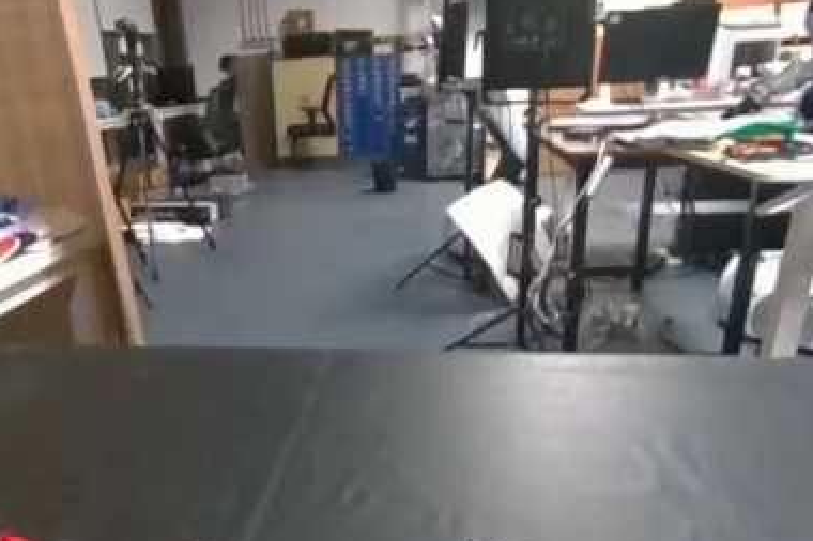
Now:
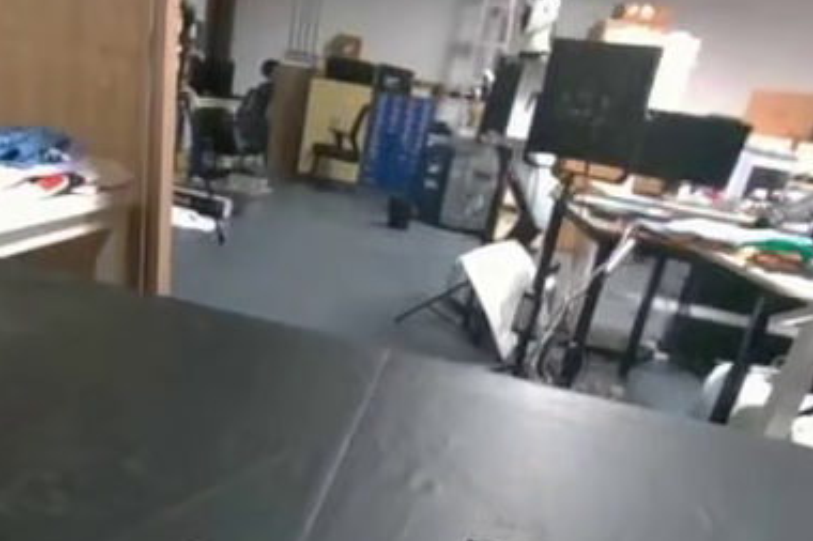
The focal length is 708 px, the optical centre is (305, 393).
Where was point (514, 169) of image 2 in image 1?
[484, 109]
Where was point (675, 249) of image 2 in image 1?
[653, 155]
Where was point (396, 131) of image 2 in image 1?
[367, 93]
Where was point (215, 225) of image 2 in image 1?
[203, 232]
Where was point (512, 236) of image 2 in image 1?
[498, 174]
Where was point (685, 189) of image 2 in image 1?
[664, 85]
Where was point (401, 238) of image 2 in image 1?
[391, 200]
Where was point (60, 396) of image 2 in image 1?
out of view
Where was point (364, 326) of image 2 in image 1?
[368, 299]
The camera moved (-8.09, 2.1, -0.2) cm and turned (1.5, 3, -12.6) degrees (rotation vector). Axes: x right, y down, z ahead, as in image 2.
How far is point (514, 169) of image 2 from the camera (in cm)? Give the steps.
In image 1: (484, 109)
Lens distortion: small
With the camera's turn undone = (484, 109) rotated by (-1.5, -3, 12.6) degrees = (498, 175)
Parallax in x = 498 - 514 = -16 px
Pixels from centre = 498 - 305 = 193 px
Depth = (focal length * move right - pixels from centre * move ahead) / parallax = (708 * (-8.09) - 193 * (-0.2)) / (-16) = (-5727.72 - (-38.6)) / (-16) = -5689.12 / (-16) = 355.6 cm
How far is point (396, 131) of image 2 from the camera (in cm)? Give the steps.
In image 1: (367, 93)
Lens distortion: small
With the camera's turn undone = (367, 93) rotated by (-1.5, -3, 12.6) degrees = (390, 132)
Parallax in x = 390 - 396 = -6 px, too small to triangulate
Depth ≈ 687.8 cm
